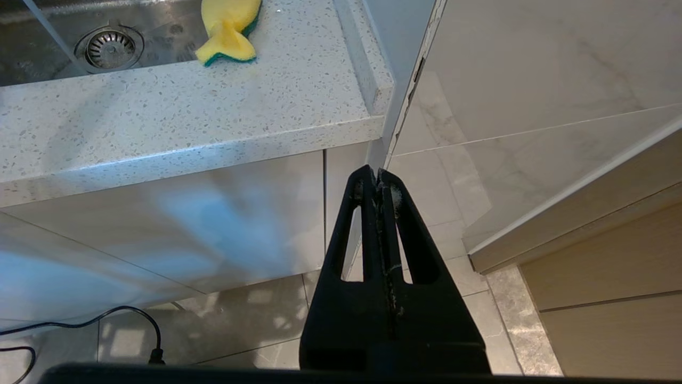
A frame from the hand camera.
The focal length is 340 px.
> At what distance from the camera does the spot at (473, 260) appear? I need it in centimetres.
98.5 centimetres.
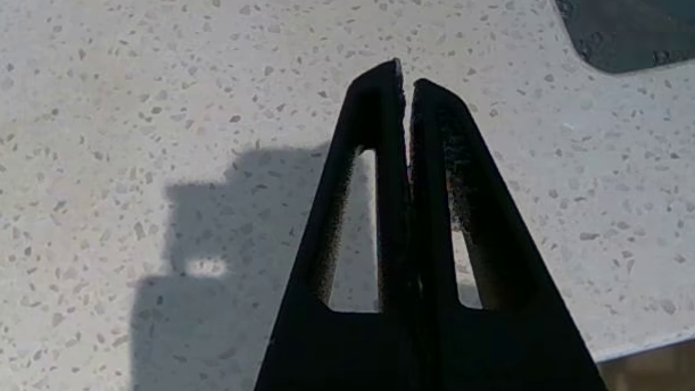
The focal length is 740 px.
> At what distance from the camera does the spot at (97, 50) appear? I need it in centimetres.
28.2 centimetres.
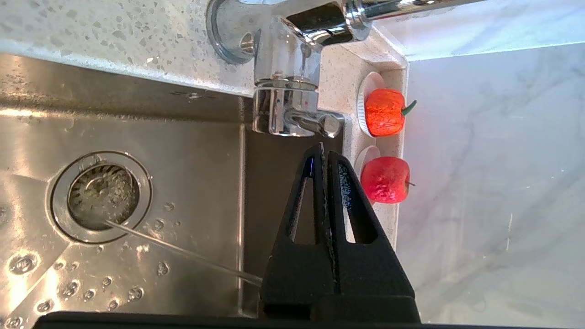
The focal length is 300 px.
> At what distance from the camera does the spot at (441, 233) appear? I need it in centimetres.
51.5 centimetres.
